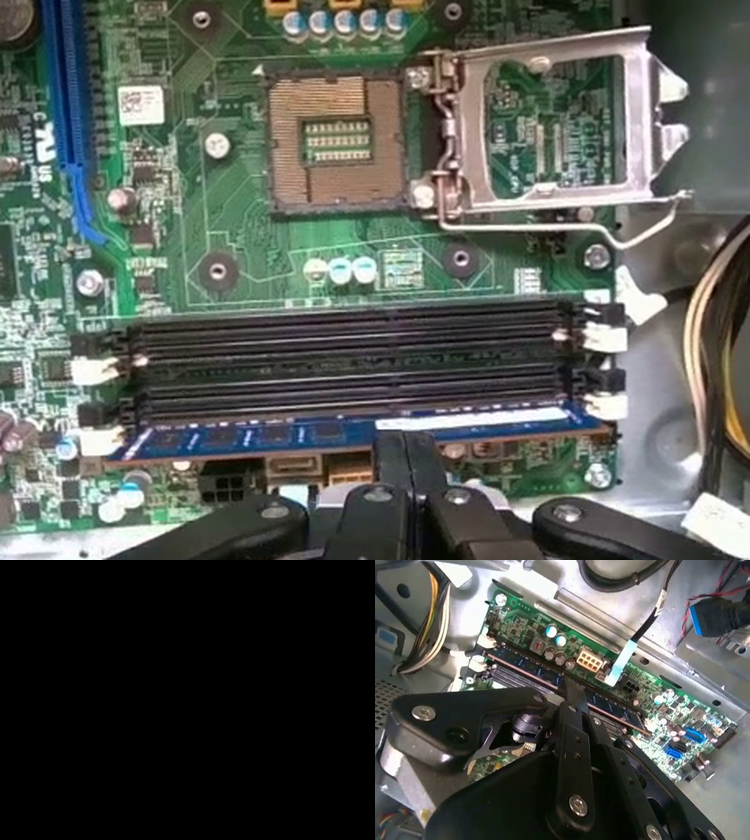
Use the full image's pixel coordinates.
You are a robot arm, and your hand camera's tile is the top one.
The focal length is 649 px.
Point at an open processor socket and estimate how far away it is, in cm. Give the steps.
Pixel: (341, 144)
Endpoints: (333, 74), (338, 212)
Span in the image = sqrt((338 - 333)^2 + (212 - 74)^2) = 138 px
Actual span ≈ 4.0 cm
Distance = focal length * actual span / span in the image = 649 * 4.0 / 138 = 18.8 cm
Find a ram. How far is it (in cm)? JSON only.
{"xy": [259, 437], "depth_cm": 18.6}
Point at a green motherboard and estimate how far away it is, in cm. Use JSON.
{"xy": [210, 207], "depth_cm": 19.6}
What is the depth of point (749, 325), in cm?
21.9
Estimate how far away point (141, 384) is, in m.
0.194
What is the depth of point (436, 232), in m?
0.200
